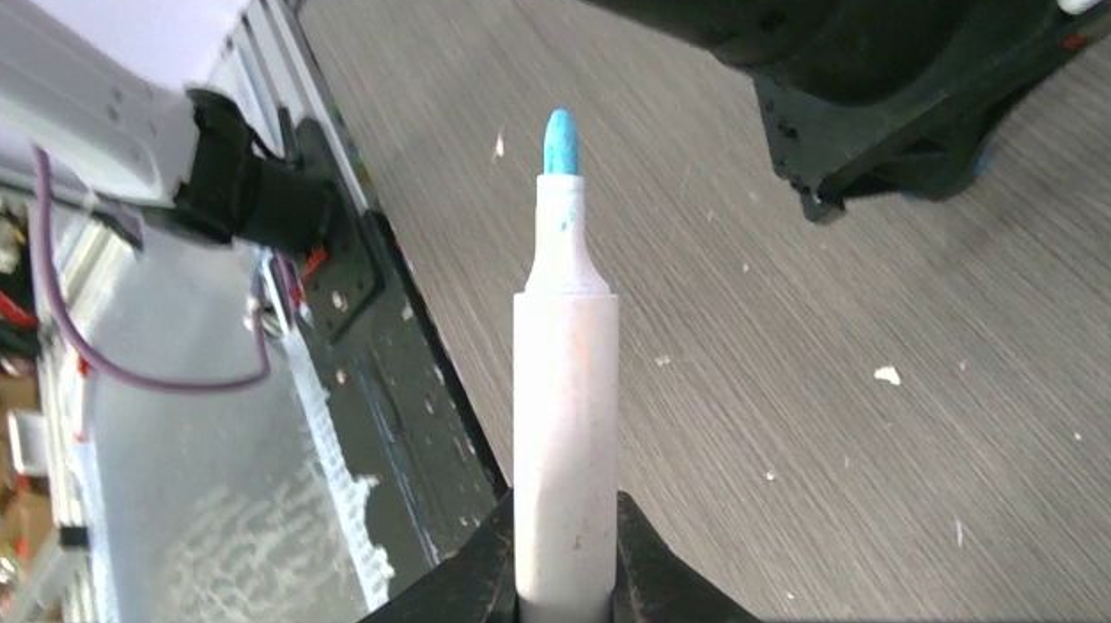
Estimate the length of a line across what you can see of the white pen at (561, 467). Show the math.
Real size ≈ 1.2 cm
Edge pixels: (515, 467), (616, 468)
Size in pixels = √((616 − 515)² + (468 − 467)²) = 101 px
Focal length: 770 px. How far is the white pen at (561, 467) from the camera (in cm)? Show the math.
Distance = focal length × real size / size in pixels = 770 × 1.2 / 101 = 9.1 cm
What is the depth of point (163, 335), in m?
0.73
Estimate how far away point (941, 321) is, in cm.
28.9
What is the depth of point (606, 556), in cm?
9.6
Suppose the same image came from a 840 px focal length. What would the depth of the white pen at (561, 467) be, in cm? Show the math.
Distance = focal length × real size / size in pixels = 840 × 1.2 / 101 = 10.0 cm
